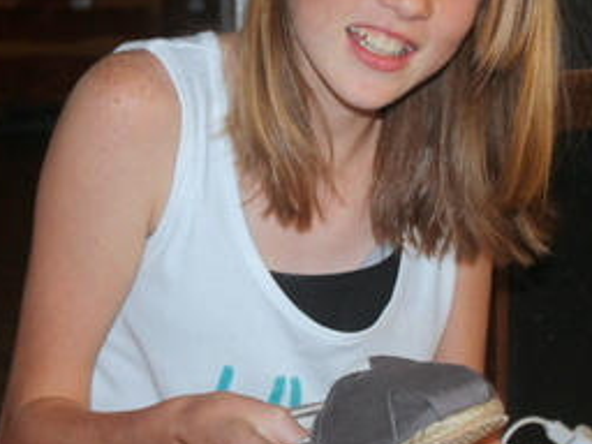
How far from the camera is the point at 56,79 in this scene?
4.96m

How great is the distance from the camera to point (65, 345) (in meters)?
1.09

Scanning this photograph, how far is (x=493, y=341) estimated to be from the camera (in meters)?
1.57

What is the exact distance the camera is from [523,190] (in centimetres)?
124

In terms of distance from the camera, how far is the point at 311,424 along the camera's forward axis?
1.00 m

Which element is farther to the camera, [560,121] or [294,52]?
[560,121]

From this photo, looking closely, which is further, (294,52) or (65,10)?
(65,10)

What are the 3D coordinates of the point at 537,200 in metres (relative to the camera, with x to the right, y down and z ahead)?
(0.21, -0.02, 1.30)

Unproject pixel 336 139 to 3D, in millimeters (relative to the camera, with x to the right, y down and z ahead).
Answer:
(32, -65, 1209)

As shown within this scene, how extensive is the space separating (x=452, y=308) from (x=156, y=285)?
26cm

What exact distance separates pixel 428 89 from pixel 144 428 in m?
0.41

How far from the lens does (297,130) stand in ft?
3.74

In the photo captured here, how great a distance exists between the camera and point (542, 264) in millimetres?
1559

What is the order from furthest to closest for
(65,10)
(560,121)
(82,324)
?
(65,10) > (560,121) > (82,324)

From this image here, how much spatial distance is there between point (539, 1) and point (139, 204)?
0.34 meters

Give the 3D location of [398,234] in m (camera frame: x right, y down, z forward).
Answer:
(0.08, 0.01, 1.20)

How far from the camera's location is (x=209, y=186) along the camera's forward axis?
1128mm

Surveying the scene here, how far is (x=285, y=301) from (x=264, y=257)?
0.05 meters

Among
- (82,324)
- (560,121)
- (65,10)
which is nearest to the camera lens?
(82,324)

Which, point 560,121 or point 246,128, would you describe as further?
point 560,121

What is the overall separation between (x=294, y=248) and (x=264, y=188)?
0.18 ft

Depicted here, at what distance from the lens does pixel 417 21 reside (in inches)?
42.4

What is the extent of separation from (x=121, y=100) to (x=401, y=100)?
26cm
